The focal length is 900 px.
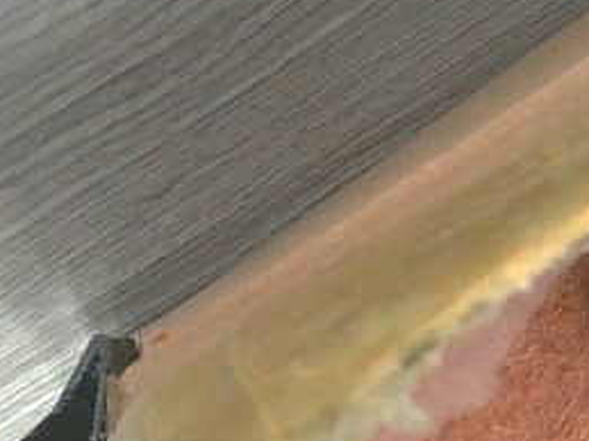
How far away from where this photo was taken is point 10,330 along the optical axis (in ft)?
0.711

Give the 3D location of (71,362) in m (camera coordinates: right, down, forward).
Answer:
(-0.057, 0.037, 0.224)

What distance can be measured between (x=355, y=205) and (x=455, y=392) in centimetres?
5.6

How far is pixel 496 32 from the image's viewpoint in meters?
0.250

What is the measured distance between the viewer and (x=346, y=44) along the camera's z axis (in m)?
0.235

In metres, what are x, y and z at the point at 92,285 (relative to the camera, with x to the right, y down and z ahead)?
(-0.051, 0.016, 0.222)

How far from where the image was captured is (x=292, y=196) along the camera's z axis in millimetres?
238

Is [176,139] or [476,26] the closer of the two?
[176,139]

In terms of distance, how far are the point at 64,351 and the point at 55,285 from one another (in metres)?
0.018

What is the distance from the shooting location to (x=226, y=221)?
0.232 m

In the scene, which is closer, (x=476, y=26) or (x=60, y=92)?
(x=60, y=92)

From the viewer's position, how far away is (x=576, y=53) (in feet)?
0.804

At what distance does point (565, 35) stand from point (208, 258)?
114 mm

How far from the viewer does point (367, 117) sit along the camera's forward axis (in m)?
0.241

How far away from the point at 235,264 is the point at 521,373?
8.2cm

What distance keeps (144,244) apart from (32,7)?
6.4 cm

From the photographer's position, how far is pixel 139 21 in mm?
215

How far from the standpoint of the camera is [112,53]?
0.214 metres

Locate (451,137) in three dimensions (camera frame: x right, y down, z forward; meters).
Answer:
(0.040, -0.021, 0.240)

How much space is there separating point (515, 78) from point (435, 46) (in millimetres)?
24
